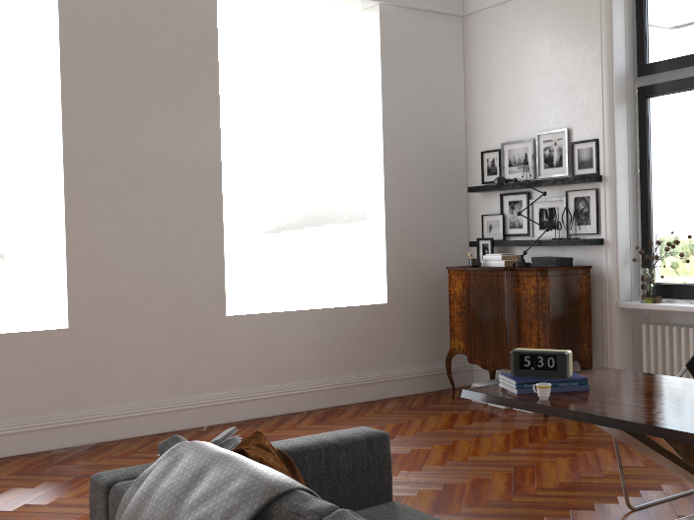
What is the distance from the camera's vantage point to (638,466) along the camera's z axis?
5472mm

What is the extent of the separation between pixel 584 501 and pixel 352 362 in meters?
3.37

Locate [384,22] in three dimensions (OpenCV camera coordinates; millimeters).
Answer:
(353, -2208, 8079)

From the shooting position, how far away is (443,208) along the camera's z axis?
8.46 metres

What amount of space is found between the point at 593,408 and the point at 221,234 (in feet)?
13.8

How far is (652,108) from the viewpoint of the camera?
280 inches

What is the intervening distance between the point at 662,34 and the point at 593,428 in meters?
3.20

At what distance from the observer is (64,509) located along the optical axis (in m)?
4.95

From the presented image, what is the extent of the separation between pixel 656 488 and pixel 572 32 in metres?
4.08

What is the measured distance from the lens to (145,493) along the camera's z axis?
112 inches

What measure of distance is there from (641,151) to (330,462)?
4.73m

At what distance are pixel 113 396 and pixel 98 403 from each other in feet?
0.42

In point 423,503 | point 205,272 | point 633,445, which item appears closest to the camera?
point 633,445

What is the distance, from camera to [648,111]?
7.14 metres

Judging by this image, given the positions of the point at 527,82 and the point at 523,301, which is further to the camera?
the point at 527,82

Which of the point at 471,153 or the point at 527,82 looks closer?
the point at 527,82

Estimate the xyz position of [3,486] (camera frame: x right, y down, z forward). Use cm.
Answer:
(-214, 141, 549)

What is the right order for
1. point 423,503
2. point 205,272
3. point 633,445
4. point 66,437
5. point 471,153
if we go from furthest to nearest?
point 471,153 → point 205,272 → point 66,437 → point 423,503 → point 633,445

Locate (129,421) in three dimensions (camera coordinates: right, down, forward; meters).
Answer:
(-1.67, 1.24, 6.75)

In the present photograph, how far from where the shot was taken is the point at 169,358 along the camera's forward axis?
22.8ft

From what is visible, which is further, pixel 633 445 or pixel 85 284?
pixel 85 284

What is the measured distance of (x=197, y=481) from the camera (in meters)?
2.69

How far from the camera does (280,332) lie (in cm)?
748
